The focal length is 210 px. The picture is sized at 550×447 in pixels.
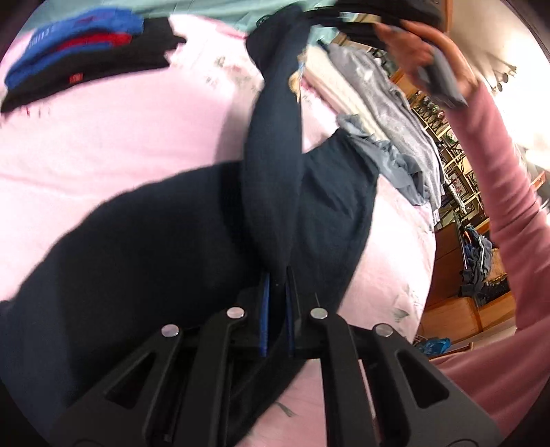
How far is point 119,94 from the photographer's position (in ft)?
0.58

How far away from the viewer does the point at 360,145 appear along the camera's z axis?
492 mm

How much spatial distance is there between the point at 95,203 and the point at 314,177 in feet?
0.78

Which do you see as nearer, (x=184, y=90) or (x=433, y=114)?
(x=184, y=90)

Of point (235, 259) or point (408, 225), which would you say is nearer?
point (235, 259)

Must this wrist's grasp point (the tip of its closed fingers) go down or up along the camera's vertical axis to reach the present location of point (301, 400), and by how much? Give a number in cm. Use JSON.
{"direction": "down", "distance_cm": 9.8}

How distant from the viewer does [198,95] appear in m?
0.25

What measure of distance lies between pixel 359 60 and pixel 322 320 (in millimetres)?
808

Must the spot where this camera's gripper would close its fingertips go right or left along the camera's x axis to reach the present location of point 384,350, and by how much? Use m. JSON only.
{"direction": "right", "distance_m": 0.036}

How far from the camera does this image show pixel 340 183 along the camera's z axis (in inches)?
11.74

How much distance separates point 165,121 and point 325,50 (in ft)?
2.30

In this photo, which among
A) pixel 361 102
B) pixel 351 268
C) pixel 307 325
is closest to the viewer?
pixel 307 325

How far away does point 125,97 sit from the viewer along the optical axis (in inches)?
7.14

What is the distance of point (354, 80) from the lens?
0.54 m

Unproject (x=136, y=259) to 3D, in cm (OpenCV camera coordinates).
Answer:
(-8.4, 2.5, 10.8)

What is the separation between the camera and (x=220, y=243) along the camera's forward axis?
148 millimetres

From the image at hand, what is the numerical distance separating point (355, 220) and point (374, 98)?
1.720 feet

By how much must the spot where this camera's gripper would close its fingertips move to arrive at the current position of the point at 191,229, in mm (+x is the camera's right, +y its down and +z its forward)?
(-58, -27, 10)

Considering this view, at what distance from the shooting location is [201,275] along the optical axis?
0.13m

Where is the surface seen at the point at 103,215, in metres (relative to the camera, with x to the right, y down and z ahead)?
(-0.109, -0.002, 0.102)

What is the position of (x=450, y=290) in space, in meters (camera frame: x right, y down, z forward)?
(1.319, 0.540, 1.111)

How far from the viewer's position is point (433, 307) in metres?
1.14

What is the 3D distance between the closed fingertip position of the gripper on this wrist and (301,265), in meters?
0.06

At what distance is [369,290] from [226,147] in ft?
0.75

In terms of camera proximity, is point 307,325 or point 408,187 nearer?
point 307,325

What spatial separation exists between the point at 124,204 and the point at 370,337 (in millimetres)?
154

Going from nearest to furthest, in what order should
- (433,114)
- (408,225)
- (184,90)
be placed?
(184,90) → (408,225) → (433,114)
